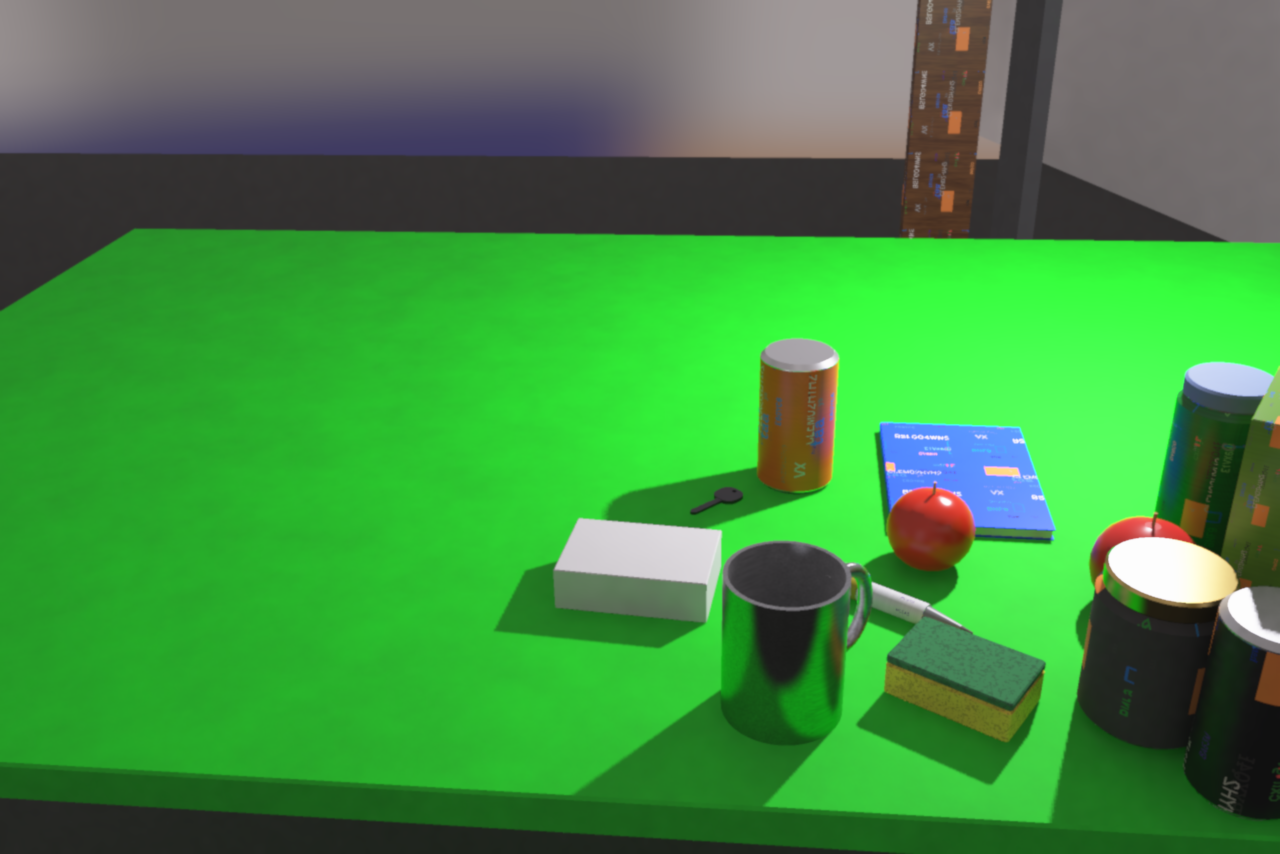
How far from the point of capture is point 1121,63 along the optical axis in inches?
177.38

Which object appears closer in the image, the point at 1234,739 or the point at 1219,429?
the point at 1234,739

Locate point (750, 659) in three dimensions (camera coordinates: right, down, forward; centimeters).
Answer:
(6.8, 14.2, 74.4)

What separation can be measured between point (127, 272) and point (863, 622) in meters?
1.224

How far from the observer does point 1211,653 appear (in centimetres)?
69.0

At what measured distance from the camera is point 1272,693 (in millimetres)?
657

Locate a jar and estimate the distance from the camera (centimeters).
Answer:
[1208,449], 89.6 centimeters

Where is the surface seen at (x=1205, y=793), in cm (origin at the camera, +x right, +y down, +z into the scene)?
(32.9, 21.3, 70.7)

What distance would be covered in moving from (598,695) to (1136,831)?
33.7 cm

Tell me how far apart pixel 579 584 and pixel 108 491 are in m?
0.472

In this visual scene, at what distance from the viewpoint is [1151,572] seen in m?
0.734

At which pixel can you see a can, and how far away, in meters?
(797,415), 1.016 meters

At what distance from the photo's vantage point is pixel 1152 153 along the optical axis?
14.434ft

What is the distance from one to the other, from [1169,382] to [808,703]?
0.701 metres

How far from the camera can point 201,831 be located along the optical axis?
1.722 meters

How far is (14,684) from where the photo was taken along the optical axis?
833 mm

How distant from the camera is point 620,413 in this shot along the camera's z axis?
120.7 cm

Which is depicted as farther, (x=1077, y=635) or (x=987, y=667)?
(x=1077, y=635)

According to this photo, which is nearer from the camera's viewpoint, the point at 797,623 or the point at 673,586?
the point at 797,623
